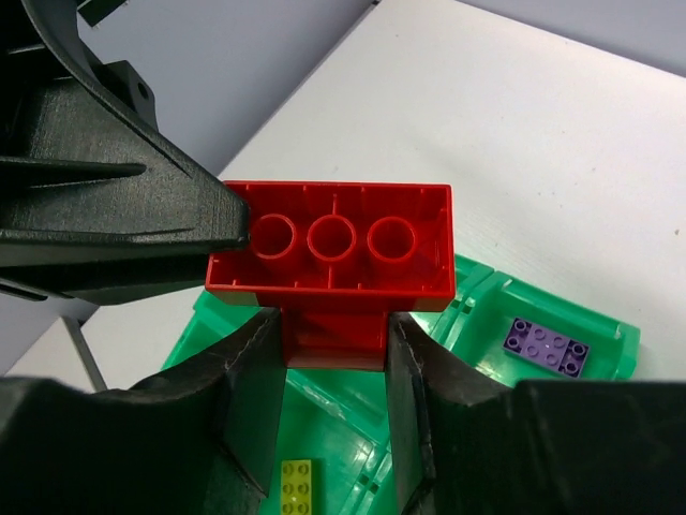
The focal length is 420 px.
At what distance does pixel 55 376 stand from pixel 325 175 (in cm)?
47.3

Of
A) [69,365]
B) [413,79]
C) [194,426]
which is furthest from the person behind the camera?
[69,365]

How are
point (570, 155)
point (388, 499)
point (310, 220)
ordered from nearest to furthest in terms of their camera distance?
1. point (310, 220)
2. point (388, 499)
3. point (570, 155)

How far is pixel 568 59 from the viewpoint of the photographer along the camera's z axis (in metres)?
0.472

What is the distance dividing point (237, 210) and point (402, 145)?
434mm

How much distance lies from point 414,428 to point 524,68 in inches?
20.71

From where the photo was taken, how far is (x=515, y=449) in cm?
3.5

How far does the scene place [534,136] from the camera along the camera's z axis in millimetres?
453

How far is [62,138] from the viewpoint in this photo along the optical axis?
12.0 cm

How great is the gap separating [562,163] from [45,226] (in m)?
0.445

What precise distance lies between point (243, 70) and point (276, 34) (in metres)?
0.070

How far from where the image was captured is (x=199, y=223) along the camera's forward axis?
10.8 cm

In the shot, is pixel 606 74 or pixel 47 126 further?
pixel 606 74

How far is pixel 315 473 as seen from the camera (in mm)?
396

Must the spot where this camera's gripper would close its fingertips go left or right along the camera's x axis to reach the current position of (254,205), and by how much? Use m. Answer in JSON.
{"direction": "left", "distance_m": 0.022}

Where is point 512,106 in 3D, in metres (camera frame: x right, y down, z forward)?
(0.184, -0.169, 0.477)

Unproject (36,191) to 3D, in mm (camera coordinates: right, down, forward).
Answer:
(-87, -18, 115)

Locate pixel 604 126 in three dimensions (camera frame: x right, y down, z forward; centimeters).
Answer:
(26.0, -13.3, 42.8)

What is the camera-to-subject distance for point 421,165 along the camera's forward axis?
49.4 centimetres

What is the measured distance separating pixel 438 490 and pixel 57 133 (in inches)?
5.30

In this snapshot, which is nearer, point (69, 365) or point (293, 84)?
point (69, 365)

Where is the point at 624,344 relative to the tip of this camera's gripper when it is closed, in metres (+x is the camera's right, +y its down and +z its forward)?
(0.202, 0.046, 0.150)

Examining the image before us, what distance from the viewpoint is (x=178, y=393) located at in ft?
0.221

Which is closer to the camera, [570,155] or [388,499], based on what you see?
[388,499]

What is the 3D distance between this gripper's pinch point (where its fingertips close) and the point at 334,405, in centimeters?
21.7

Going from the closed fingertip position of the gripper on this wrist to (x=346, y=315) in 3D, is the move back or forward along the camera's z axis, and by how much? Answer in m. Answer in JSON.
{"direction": "back", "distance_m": 0.021}

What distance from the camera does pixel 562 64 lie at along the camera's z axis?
472 millimetres
